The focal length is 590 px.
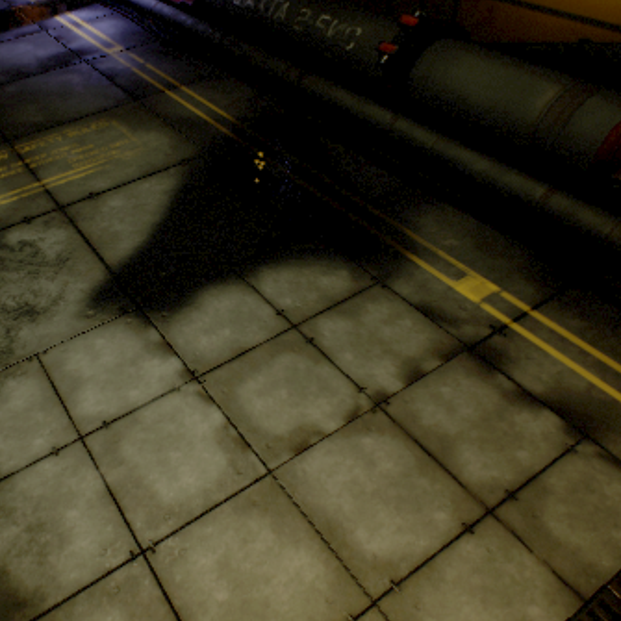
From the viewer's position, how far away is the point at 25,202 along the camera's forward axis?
4.75 meters

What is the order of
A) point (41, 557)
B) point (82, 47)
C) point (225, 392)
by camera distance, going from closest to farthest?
point (41, 557)
point (225, 392)
point (82, 47)

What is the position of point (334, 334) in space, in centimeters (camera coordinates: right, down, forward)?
(12, 14, 391)

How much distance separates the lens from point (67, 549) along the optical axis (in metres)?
2.77

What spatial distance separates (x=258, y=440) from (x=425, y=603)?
1066 mm

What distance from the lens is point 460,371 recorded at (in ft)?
12.4

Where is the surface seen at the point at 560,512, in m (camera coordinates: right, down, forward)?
(1.14, 0.94, 3.19)

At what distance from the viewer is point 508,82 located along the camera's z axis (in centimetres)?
503

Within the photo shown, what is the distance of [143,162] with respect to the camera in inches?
209

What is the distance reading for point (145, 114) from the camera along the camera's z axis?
6.00 metres

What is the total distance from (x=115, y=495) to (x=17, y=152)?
3934 millimetres

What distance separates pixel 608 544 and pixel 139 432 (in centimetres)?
231

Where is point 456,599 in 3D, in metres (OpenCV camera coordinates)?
(0.59, 1.24, 2.84)

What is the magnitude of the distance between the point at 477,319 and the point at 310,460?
5.04 ft

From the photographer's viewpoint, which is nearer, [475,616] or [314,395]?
[475,616]

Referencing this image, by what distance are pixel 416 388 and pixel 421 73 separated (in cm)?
317

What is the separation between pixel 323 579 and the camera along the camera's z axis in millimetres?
2826

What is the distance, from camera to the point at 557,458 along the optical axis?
3406 millimetres

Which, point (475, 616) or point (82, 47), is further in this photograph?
point (82, 47)

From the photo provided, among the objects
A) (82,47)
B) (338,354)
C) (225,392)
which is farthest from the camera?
(82,47)

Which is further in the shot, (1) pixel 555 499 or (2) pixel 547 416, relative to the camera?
(2) pixel 547 416

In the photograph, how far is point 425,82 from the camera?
17.8 ft

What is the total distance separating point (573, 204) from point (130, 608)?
3833 mm
